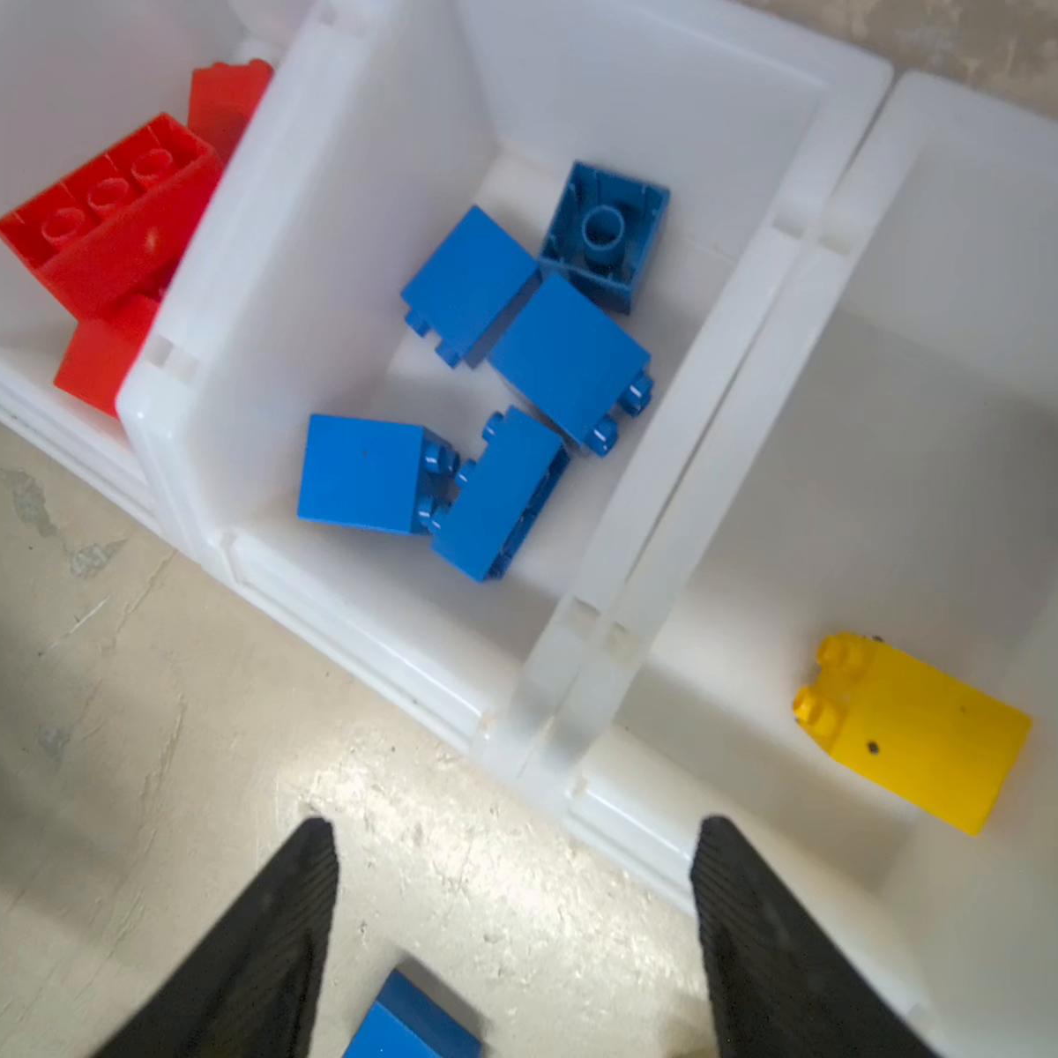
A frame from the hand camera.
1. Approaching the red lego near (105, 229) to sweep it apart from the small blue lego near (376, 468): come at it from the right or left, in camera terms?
right
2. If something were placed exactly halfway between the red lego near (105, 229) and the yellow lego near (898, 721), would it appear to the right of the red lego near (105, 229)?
yes
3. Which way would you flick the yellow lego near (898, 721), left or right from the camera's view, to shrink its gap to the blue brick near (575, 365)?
left
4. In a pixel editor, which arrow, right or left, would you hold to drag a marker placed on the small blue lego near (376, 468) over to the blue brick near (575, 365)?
right
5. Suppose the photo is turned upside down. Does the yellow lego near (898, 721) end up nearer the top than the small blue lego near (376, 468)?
yes
